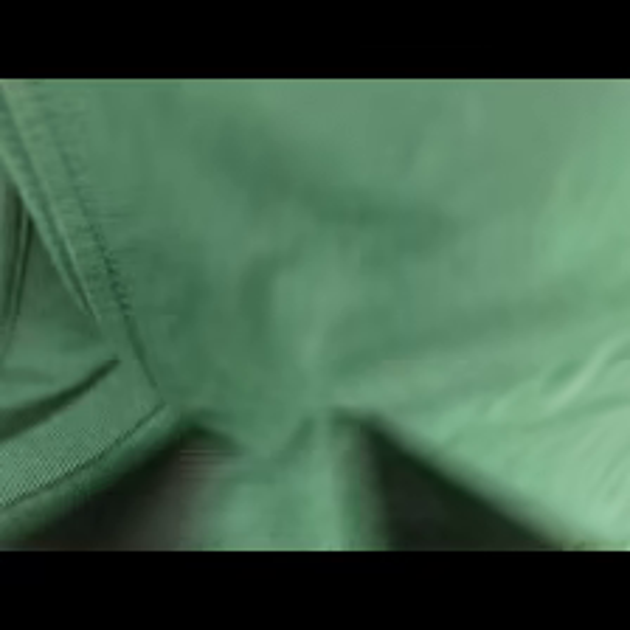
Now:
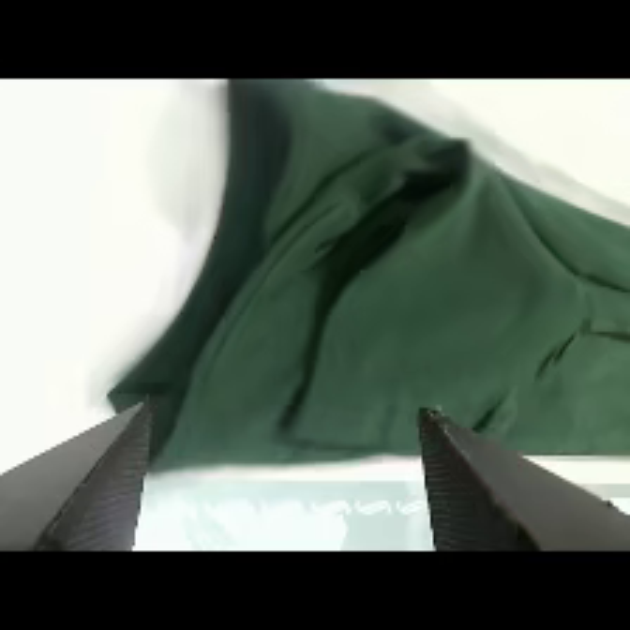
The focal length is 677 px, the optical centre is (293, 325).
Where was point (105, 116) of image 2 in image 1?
out of view
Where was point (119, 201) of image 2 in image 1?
out of view
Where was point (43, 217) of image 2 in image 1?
out of view
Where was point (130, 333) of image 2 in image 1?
out of view
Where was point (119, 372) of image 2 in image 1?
out of view
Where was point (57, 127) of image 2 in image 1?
out of view
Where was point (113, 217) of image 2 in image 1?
out of view
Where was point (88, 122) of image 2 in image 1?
out of view
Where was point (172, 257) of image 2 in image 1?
out of view
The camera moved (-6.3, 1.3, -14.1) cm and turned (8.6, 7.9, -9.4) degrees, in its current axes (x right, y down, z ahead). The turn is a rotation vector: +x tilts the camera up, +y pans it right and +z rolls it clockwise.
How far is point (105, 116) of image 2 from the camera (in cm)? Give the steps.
Match in image 1: out of view, so can't triangulate
Estimated depth: about 24.7 cm
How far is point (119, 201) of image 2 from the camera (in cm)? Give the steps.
Match in image 1: out of view, so can't triangulate
Estimated depth: about 26.1 cm
